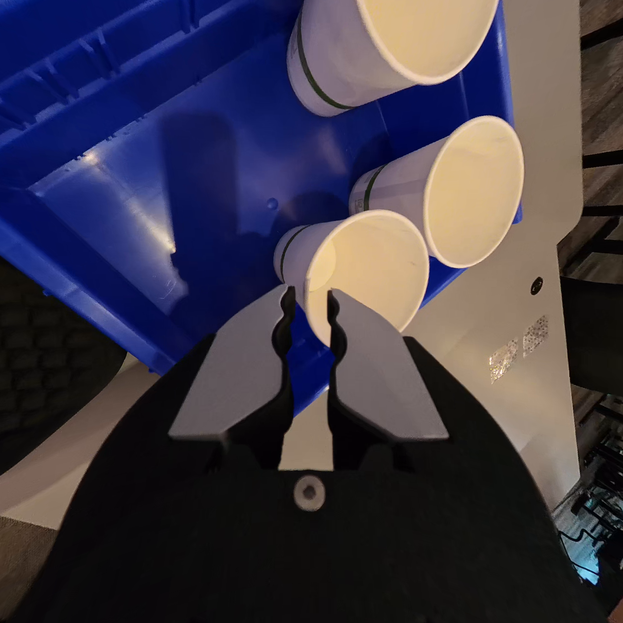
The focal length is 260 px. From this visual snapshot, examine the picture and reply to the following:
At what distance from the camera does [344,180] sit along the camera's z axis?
0.244m

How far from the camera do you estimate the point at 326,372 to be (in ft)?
0.634

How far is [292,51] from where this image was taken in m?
0.179

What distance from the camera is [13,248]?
13.5 centimetres

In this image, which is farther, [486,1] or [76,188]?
[76,188]

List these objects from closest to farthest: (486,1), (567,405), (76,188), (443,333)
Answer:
(486,1)
(76,188)
(443,333)
(567,405)

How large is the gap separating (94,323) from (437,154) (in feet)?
0.744

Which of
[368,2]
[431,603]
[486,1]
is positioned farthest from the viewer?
[486,1]

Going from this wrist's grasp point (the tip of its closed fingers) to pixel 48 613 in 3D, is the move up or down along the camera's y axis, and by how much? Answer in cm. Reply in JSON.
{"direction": "down", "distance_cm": 5.2}

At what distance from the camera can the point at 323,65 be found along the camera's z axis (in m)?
0.155

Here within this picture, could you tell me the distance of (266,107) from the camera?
0.200 metres

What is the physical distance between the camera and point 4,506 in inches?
8.57

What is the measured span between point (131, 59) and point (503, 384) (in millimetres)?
729

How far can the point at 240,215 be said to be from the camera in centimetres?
21.8

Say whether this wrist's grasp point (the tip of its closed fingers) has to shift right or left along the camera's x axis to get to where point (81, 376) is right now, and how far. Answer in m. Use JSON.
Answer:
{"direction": "left", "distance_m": 0.171}

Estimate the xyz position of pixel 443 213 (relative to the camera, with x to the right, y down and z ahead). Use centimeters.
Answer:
(9.5, -7.0, 18.7)

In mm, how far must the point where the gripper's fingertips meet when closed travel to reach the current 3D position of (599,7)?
2191

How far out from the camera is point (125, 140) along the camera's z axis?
0.175 meters

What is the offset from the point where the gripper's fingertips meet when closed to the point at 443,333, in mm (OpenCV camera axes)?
(193, 42, 239)

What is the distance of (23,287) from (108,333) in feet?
0.207

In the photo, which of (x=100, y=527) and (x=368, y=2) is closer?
(x=100, y=527)

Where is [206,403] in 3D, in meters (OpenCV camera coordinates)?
(-0.028, 0.024, 0.069)

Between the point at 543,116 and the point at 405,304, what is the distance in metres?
0.347

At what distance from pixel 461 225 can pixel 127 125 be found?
23.8 centimetres

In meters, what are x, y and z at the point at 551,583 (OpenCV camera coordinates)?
(0.039, 0.044, 0.042)

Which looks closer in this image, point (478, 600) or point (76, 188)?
point (478, 600)

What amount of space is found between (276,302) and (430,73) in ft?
0.457
